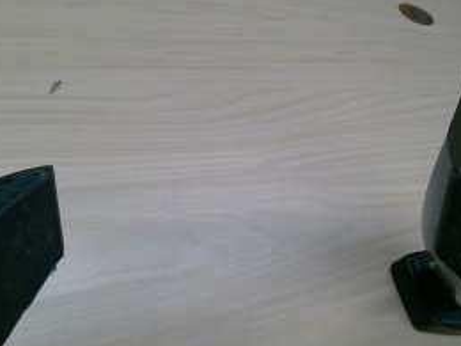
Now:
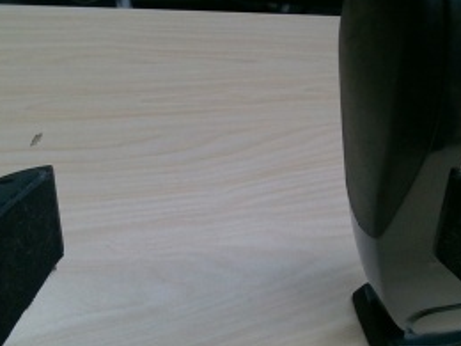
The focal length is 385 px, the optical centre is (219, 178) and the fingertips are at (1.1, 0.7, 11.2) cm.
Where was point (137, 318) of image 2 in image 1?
[171, 280]
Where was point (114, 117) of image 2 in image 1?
[138, 69]
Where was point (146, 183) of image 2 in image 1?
[175, 140]
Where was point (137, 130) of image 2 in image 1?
[163, 83]
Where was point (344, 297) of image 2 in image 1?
[383, 267]
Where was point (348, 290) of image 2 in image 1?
[387, 260]
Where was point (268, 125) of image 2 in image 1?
[300, 86]
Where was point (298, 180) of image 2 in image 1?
[333, 145]
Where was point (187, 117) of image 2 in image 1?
[215, 73]
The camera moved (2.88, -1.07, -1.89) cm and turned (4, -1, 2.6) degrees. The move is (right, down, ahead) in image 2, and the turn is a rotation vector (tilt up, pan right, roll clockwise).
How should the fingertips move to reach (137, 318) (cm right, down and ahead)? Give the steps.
Match in image 1: (171, 280)
Lens distortion: small
Without the rotation = (171, 280) rotated by (-4, 1, -2.6) degrees = (182, 311)
Shift in x = 182 - 137 = 45 px
Pixels from centre = 182 - 219 = -37 px
Depth = (focal length * move right - pixels from centre * move ahead) / shift = (385 * 2.88 - (-37) * (-1.89)) / 45 = (1108.8 - 69.93) / 45 = 1038.87 / 45 = 23.1 cm
Right of the camera = (x - centre x) * depth / focal length = (137 - 219) * 23.1 / 385 = -4.9 cm
Down from the camera = (y - centre y) * depth / focal length = (318 - 178) * 23.1 / 385 = 8.4 cm
From the fingertips = (right, down, depth) - fingertips = (-4.9, 8.4, 23.1) - (1.1, 0.7, 11.2) = (-6.0, 7.7, 11.9) cm
Would the fingertips close on that exact spot? no
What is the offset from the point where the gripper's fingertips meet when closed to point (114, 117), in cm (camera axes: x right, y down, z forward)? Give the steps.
Match in image 1: (138, 69)
Lens distortion: small
Without the rotation = (138, 69) rotated by (-4, 1, -2.6) degrees = (142, 101)
Shift in x = 142 - 114 = 28 px
Pixels from centre = 142 - 219 = -77 px
Depth = (focal length * move right - pixels from centre * move ahead) / shift = (385 * 2.88 - (-77) * (-1.89)) / 28 = (1108.8 - 145.53) / 28 = 963.27 / 28 = 34.4 cm
Right of the camera = (x - centre x) * depth / focal length = (114 - 219) * 34.4 / 385 = -9.4 cm
Down from the camera = (y - centre y) * depth / focal length = (117 - 178) * 34.4 / 385 = -5.5 cm
From the fingertips = (right, down, depth) - fingertips = (-9.4, -5.5, 34.4) - (1.1, 0.7, 11.2) = (-10.5, -6.2, 23.2) cm
Would the fingertips close on that exact spot? no
